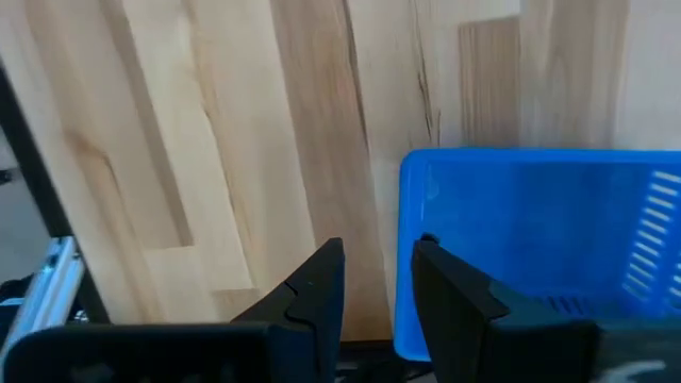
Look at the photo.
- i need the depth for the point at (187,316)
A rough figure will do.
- 0.26 m
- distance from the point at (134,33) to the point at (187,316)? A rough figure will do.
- 0.20 m
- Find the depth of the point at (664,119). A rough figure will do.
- 0.19 m
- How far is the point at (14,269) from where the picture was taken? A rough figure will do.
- 0.26 m
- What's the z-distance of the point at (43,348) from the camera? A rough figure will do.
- 0.03 m
